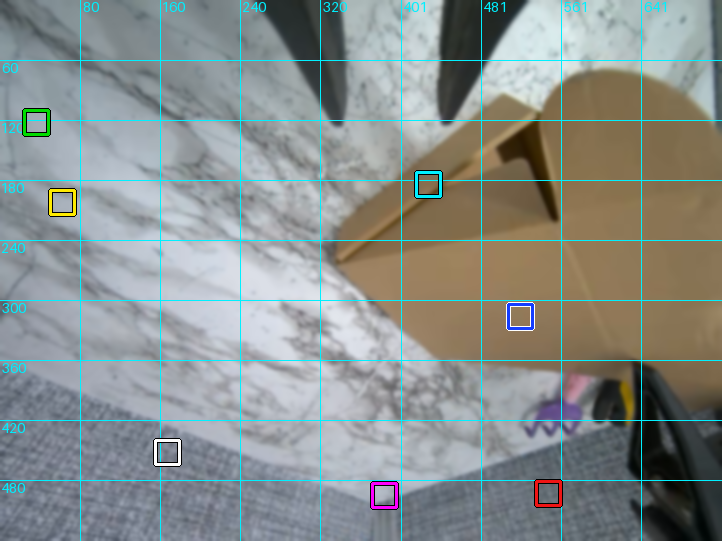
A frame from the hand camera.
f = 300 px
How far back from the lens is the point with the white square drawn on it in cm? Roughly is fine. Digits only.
50
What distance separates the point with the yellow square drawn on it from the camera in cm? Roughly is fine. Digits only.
27
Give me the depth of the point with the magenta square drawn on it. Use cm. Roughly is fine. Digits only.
67
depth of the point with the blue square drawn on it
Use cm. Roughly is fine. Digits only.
18
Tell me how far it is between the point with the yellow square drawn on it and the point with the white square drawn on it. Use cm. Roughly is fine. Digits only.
40
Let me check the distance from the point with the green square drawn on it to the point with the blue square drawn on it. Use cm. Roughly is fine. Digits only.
34
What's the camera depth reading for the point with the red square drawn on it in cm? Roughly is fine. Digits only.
54
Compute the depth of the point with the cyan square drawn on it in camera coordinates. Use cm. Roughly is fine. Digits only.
19
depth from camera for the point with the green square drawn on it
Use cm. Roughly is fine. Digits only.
23
